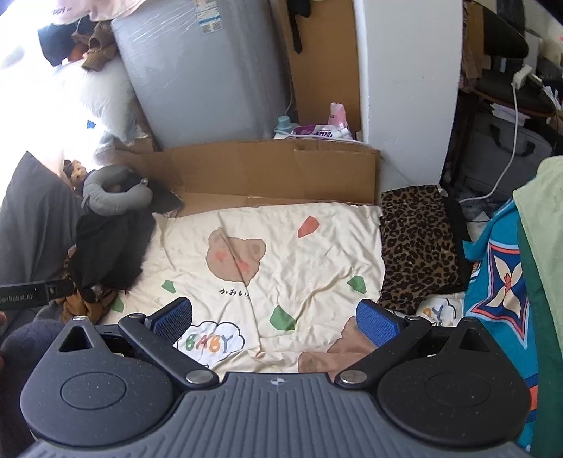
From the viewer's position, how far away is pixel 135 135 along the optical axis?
0.821 m

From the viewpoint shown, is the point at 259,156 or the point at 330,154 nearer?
the point at 330,154

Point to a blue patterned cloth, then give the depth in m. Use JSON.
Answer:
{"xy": [500, 274], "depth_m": 0.370}

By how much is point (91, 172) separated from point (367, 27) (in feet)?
3.498

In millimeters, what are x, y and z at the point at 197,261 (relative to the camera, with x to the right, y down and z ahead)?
(-244, 68, 761)

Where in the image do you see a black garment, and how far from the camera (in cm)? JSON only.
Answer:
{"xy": [108, 242], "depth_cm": 72.6}

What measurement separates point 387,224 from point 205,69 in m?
0.682

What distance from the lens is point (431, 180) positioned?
67.2cm

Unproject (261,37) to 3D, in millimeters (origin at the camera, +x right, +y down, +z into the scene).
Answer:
(-53, -641, 655)

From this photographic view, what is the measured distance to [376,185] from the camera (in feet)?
2.410

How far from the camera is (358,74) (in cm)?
73.8

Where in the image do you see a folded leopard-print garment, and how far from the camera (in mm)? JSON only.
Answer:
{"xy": [418, 242], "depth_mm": 588}

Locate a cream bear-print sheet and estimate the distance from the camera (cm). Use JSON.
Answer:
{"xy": [299, 253], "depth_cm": 72.6}

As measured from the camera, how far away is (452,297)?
1.731 ft

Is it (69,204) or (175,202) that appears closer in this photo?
(69,204)

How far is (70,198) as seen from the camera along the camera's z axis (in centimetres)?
73.7

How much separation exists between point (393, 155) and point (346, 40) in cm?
42.5

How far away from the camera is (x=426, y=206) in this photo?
2.095 feet

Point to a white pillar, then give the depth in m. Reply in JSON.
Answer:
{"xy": [404, 88], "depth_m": 0.504}

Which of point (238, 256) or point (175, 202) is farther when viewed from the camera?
point (175, 202)

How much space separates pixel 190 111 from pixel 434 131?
0.741 meters

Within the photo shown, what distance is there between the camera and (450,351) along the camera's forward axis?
6.1 cm
